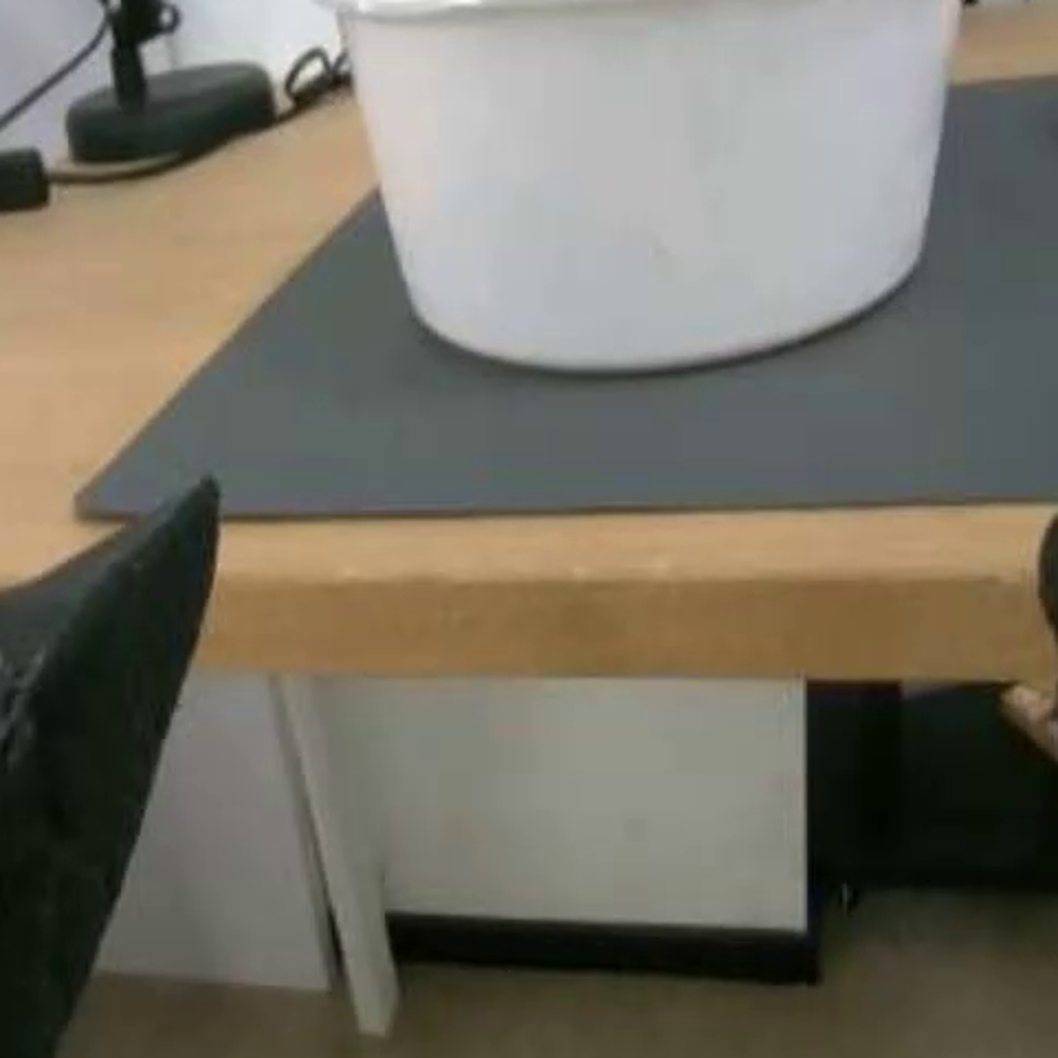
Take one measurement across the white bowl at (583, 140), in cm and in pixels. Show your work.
True span: about 17.8 cm
Opposite edges: (377, 162), (944, 102)
Span in pixels = sqrt((944 - 377)^2 + (162 - 102)^2) = 570 px
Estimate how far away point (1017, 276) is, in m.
0.358
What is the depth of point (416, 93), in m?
0.316
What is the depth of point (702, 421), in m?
0.308
